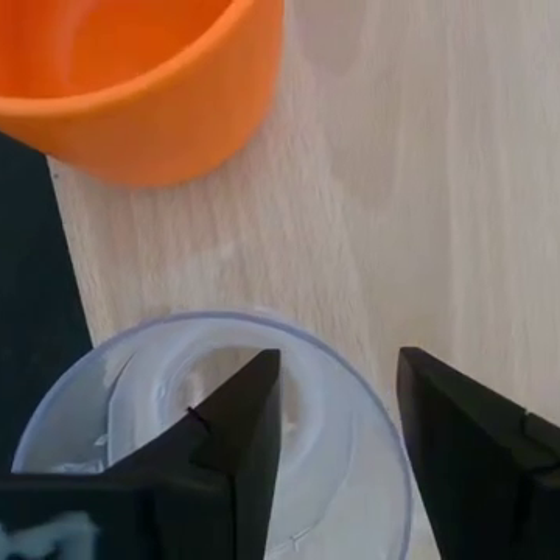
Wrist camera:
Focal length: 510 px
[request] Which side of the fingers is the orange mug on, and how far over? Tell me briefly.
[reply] For the orange mug: 86mm left.
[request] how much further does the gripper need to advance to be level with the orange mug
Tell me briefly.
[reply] Around 82mm forward.
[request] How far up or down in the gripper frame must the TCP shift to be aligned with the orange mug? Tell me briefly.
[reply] Target offset 67mm up.
